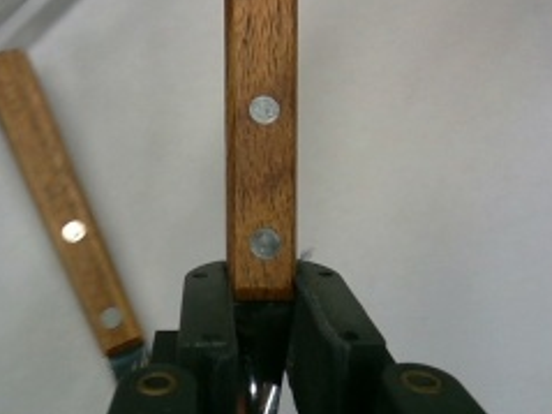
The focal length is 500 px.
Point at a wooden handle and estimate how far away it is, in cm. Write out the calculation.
Location: (8, 77)
Endpoints: (40, 210), (81, 192)
Span in pixels = √((81 − 40)² + (210 − 192)²) = 45 px
Physical span ≈ 1.3 cm
Depth = focal length × physical span ÷ span in pixels = 500 × 1.3 ÷ 45 = 14.4 cm
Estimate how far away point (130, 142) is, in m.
0.167
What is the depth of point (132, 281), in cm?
15.6
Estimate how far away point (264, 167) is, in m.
0.085
